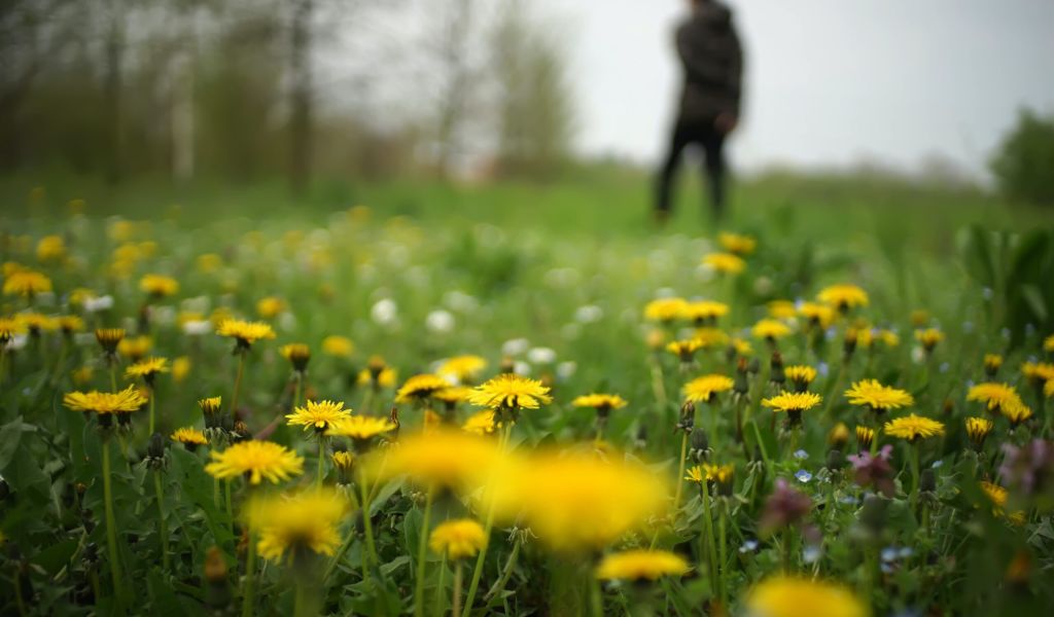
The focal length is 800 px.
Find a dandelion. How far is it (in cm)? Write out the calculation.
Position in the image: (255, 462)
Endpoints: (207, 465), (303, 462)
Apparent span = √((303 - 207)² + (465 - 462)²) = 96 px
Actual span ≈ 3.7 cm
Distance from the camera = focal length · actual span / apparent span = 800 · 3.7 / 96 = 30.8 cm
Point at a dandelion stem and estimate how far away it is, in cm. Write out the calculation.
Position in the image: (111, 518)
Endpoints: (104, 438), (117, 596)
Apparent span = √((117 - 104)² + (596 - 438)²) = 159 px
Actual span ≈ 6.8 cm
Distance from the camera = focal length · actual span / apparent span = 800 · 6.8 / 159 = 34.2 cm
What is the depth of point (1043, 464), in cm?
27.2
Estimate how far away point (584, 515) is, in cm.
24.5
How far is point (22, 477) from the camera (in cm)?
38.8
